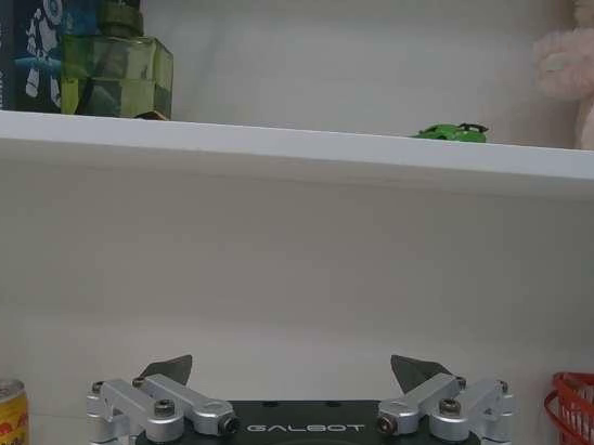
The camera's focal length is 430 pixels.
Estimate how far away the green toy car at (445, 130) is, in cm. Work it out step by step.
Physical size ≈ 4.7 cm
Edge pixels: (423, 129), (486, 133)
Size in the image = √((486 - 423)² + (133 - 129)²) = 63 px
Depth = focal length × physical size / size in the image = 430 × 4.7 / 63 = 32.1 cm
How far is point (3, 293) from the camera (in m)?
0.542
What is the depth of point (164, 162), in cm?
39.0
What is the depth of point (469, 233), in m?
0.516
